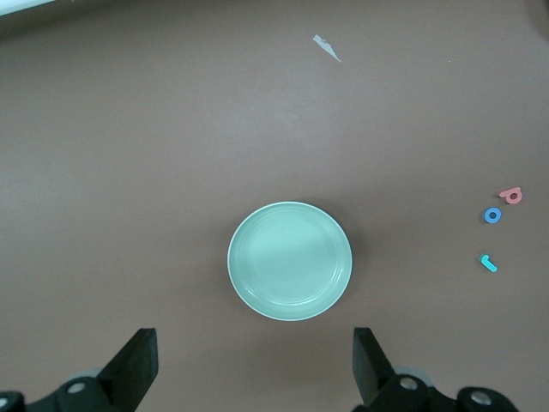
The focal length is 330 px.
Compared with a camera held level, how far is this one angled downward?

roughly 81 deg

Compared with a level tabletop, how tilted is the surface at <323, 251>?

roughly 4 deg

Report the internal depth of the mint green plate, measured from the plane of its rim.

roughly 20 mm

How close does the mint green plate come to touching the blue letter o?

roughly 218 mm

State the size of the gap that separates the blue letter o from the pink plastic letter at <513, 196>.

roughly 15 mm

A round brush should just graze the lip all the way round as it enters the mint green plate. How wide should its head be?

roughly 186 mm

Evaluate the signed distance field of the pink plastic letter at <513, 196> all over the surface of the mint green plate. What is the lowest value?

roughly 243 mm

